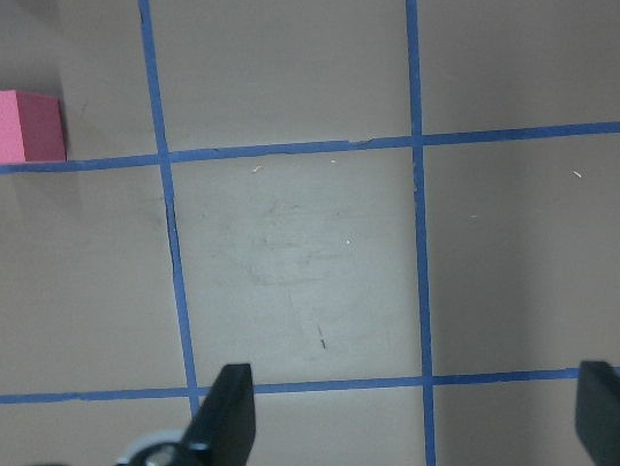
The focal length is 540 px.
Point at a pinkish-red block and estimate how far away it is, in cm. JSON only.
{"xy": [29, 126], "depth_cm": 46.1}
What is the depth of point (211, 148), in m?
0.505
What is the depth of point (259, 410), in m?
0.555
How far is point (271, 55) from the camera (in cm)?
48.8
